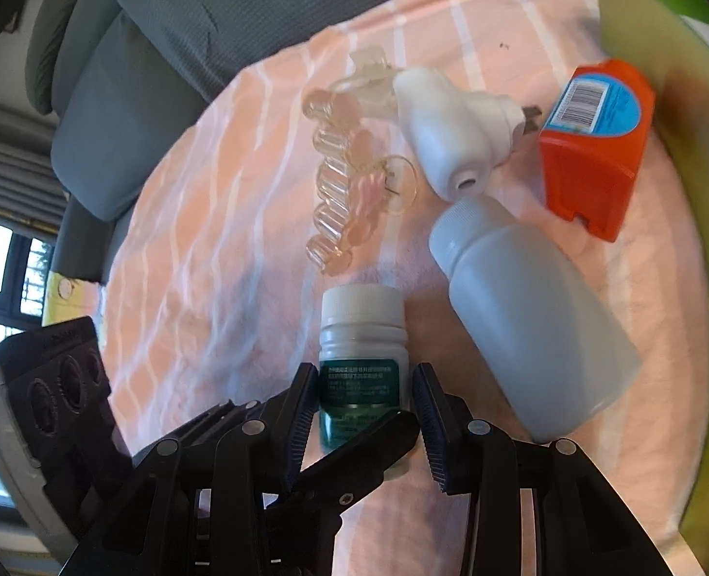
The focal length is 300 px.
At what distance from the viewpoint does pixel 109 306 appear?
324mm

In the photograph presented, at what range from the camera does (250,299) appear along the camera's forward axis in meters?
0.22

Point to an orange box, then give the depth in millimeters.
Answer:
(592, 146), 60 millimeters

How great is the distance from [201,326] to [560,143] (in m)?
0.27

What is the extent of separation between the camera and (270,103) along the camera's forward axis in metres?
0.27

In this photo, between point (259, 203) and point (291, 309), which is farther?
point (259, 203)

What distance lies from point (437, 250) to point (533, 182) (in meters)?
0.06

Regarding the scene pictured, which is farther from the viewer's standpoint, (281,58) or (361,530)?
(281,58)

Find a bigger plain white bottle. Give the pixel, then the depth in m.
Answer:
(529, 331), 0.078 m

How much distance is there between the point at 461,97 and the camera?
0.10 meters

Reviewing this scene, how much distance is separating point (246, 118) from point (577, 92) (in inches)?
12.11

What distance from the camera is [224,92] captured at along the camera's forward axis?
0.29m

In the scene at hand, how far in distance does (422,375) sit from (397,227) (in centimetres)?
7.9

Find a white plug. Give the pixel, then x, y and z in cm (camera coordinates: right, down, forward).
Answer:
[451, 122], at (3.7, -6.5, 10.1)

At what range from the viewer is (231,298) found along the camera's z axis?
9.03 inches

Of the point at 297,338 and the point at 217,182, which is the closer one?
the point at 297,338

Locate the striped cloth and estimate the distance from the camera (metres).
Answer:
(213, 214), 0.266 metres

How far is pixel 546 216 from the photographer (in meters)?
0.11

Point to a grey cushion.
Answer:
(223, 20)

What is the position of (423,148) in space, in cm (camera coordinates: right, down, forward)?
(2.8, -5.8, 11.3)

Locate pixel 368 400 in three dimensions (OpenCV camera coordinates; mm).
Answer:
(5, 42, 108)

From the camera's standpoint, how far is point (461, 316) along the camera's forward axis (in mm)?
103

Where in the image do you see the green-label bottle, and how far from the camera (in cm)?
(361,331), 11.7 cm
